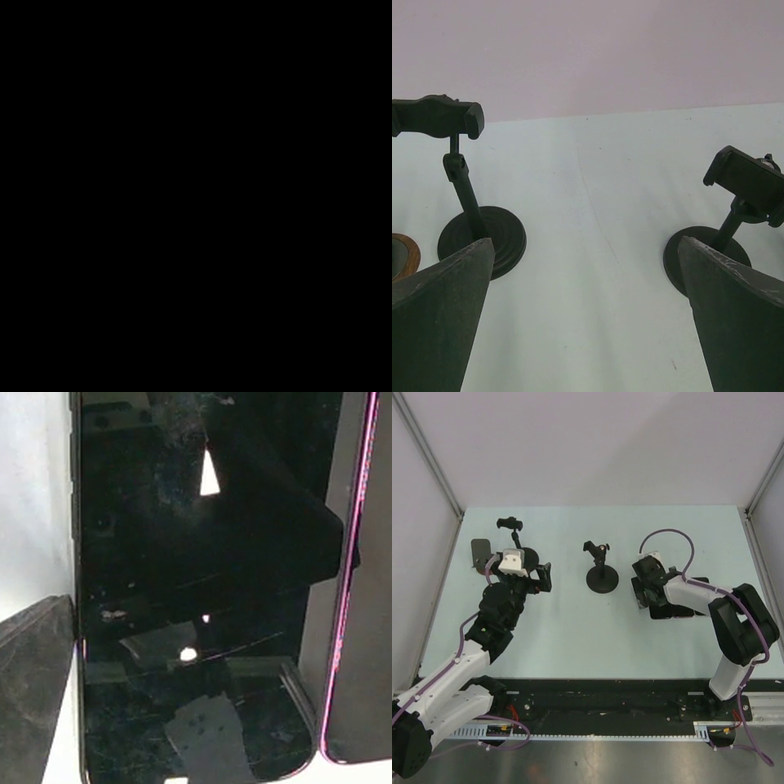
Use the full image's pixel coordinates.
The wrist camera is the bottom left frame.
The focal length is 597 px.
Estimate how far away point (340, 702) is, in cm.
18.2
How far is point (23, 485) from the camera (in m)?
0.141
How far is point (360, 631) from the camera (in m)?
0.175
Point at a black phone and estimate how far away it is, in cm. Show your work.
Pixel: (198, 509)
Endpoints: (73, 519), (340, 519)
Apparent size = 340 - 73 = 267 px
True size ~ 7.0 cm
Distance from the camera = focal length * true size / apparent size = 597 * 7.0 / 267 = 15.7 cm
